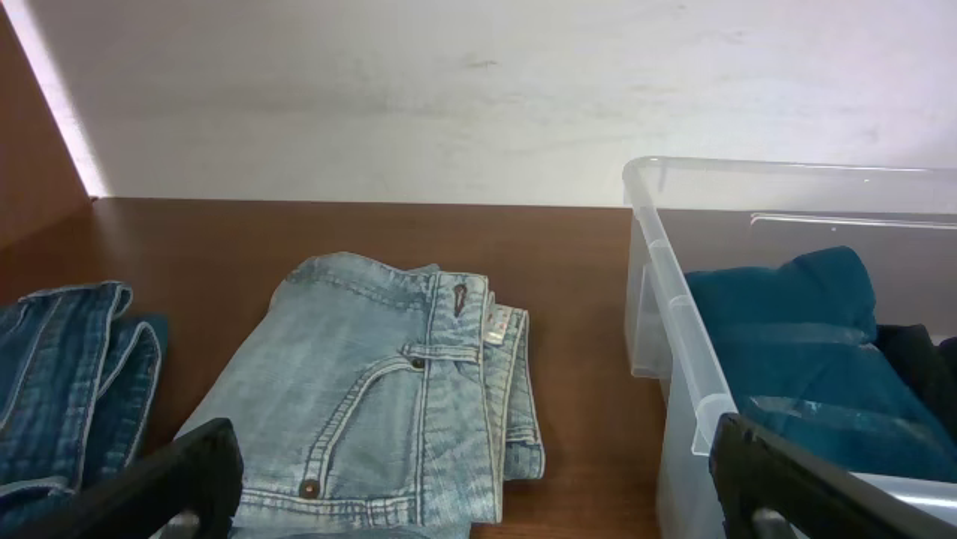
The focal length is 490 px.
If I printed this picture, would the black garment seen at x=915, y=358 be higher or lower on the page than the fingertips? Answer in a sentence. The black garment seen at x=915, y=358 is higher in the picture.
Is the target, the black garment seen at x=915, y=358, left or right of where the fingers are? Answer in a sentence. For the black garment seen at x=915, y=358, it's right.
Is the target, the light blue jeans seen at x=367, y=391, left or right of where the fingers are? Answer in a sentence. For the light blue jeans seen at x=367, y=391, it's left.
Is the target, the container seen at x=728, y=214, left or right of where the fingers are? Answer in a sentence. For the container seen at x=728, y=214, it's right.
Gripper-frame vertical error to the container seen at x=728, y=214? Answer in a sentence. The up/down move of the end effector in its own frame that lines it up with the container seen at x=728, y=214 is 49 mm down.
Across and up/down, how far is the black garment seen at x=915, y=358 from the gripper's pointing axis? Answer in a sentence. The sideways and vertical offset from the gripper's axis to the black garment seen at x=915, y=358 is 226 mm to the right and 78 mm down.
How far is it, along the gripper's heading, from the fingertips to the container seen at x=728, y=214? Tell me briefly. Roughly 272 mm.
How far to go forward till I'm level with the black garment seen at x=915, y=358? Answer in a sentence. The black garment seen at x=915, y=358 is 134 mm ahead.
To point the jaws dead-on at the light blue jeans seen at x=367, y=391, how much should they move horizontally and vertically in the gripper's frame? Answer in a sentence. To center the light blue jeans seen at x=367, y=391 on the tool axis, the gripper moves 69 mm to the left and 125 mm down.
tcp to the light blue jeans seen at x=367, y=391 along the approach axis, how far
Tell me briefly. 164 mm more.
